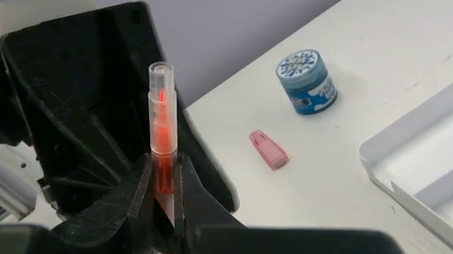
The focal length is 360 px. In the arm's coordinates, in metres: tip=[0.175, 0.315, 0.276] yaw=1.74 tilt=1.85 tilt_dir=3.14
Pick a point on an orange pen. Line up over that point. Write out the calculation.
Orange pen: pixel (162, 111)
Where the gripper would land: below the picture
Error right in the picture ≈ 0.016 m
Error up in the picture ≈ -0.011 m, after correcting for the viewing angle (in raw pixels, the point is above the landing spot)
Picture right, in the arm's axes = (cos(yaw), sin(yaw)) = (cos(1.74), sin(1.74)) = (-0.168, 0.986)
Picture up, in the arm's axes = (-sin(yaw), cos(yaw)) = (-0.986, -0.168)
Move = error right * picture right + error up * picture up = 0.016 * (-0.168, 0.986) + (-0.011) * (-0.986, -0.168) = (0.008, 0.018) m
Target = tip + move = (0.175, 0.315) + (0.008, 0.018) = (0.183, 0.333) m
Length of the move = sqrt(0.008^2 + 0.018^2) = 0.01970 m
Lined up already (within 0.02 m)? 0.01970 < 0.02, so yes
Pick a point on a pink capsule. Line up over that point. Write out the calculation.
Pink capsule: pixel (269, 149)
Where the gripper would land: below the picture
Error right in the picture ≈ 0.000 m
Error up in the picture ≈ 0.287 m
Picture right, in the arm's axes = (cos(yaw), sin(yaw)) = (cos(1.74), sin(1.74)) = (-0.168, 0.986)
Picture up, in the arm's axes = (-sin(yaw), cos(yaw)) = (-0.986, -0.168)
Move = error right * picture right + error up * picture up = 0.000 * (-0.168, 0.986) + 0.287 * (-0.986, -0.168) = (-0.283, -0.048) m
Target = tip + move = (0.175, 0.315) + (-0.283, -0.048) = (-0.108, 0.267) m
Length of the move = sqrt((-0.283)^2 + (-0.048)^2) = 0.287 m
Lined up already (within 0.02 m)? 0.287 >= 0.02, so no
